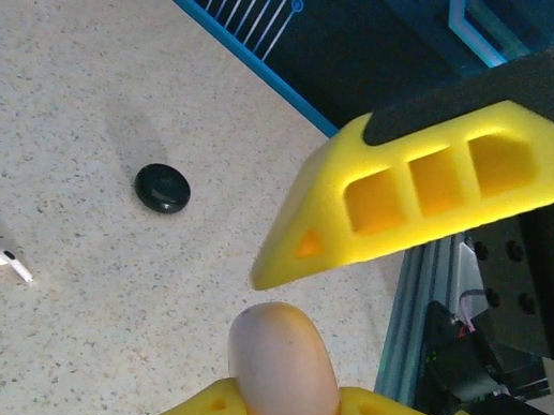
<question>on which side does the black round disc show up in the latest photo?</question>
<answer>left</answer>
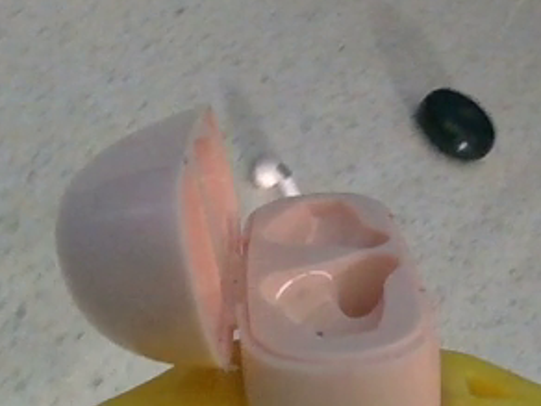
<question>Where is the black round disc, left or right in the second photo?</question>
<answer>right</answer>
